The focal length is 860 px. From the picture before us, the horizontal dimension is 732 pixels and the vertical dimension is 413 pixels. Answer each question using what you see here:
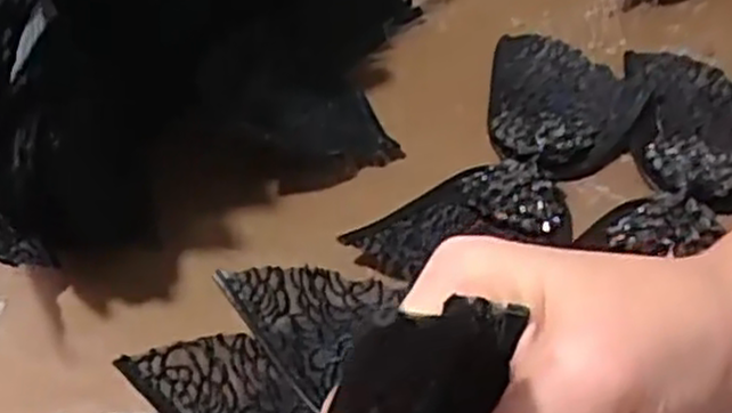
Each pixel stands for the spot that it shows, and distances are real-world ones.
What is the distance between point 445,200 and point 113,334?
179 millimetres

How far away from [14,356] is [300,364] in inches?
5.38

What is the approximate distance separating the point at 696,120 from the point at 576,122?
0.066 m

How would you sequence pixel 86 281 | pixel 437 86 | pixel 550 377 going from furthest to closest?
pixel 437 86 → pixel 86 281 → pixel 550 377

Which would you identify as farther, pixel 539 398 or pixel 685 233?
pixel 685 233

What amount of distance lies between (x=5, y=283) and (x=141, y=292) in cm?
6.8

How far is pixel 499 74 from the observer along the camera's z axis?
52.4 cm

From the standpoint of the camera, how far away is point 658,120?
0.486m

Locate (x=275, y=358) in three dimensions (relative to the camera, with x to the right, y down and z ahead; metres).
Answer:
(-0.039, 0.064, 0.362)

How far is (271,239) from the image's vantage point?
0.440 metres

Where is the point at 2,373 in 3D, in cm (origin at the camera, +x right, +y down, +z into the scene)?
(-16.5, 7.6, 38.1)

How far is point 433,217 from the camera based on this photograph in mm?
440

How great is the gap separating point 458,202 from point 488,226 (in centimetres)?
2.0

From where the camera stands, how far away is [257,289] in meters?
0.373

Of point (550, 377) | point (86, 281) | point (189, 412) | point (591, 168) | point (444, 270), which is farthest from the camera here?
point (591, 168)

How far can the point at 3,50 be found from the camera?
353 mm

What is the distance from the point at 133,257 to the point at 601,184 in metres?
0.248

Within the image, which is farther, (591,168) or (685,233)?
(591,168)

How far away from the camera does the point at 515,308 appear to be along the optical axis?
0.224 meters

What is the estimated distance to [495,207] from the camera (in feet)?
1.448

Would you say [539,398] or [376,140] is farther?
[376,140]

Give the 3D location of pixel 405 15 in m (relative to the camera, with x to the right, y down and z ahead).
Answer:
(0.026, -0.127, 0.571)

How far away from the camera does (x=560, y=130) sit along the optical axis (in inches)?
18.50
